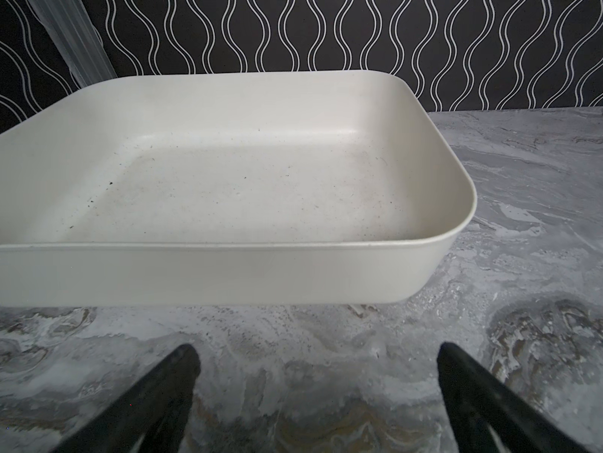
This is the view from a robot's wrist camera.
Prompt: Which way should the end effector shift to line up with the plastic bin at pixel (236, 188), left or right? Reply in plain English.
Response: From what I can see, left.

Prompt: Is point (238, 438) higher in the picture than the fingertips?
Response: No.

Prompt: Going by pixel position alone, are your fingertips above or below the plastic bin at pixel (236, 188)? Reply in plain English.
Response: The fingertips appear below the plastic bin at pixel (236, 188) in the photo.

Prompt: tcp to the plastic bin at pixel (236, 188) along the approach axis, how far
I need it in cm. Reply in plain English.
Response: Approximately 20.1 cm.

